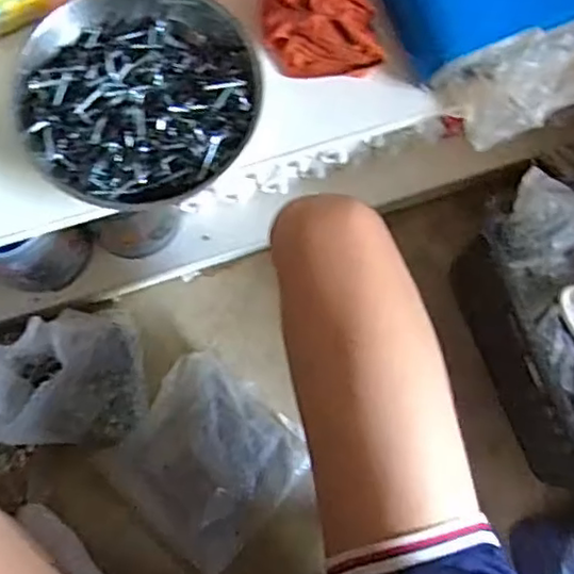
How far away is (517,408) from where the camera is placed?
84.7 centimetres

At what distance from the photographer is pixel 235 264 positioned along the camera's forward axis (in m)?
0.902

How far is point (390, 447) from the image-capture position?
0.515 metres

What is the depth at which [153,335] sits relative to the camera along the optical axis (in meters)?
0.868

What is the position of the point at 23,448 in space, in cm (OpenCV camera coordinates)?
(-29.0, 17.6, 76.8)

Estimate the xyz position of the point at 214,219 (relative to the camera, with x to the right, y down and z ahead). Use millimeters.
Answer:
(-91, -86, 844)

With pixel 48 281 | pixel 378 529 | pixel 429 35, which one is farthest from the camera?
pixel 48 281

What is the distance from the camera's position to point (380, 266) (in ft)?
1.772

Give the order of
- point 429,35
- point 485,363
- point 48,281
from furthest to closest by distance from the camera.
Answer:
point 485,363 > point 48,281 > point 429,35

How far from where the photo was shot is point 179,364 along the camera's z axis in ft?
2.800

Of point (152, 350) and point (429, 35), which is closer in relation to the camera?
point (429, 35)

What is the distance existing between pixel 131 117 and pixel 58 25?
105 millimetres

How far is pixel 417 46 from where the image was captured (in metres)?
0.567

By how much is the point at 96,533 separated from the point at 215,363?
237mm

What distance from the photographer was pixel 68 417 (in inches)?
29.99

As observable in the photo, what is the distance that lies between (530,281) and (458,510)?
1.084 ft

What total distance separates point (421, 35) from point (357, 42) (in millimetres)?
65

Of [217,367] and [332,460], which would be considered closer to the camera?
[332,460]

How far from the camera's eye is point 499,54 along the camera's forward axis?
542 millimetres

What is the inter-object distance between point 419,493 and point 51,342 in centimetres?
39.0

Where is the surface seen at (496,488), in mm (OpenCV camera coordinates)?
(262, 248, 862)

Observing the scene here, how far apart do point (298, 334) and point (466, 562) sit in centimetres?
20.8

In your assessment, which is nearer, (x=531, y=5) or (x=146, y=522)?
(x=531, y=5)
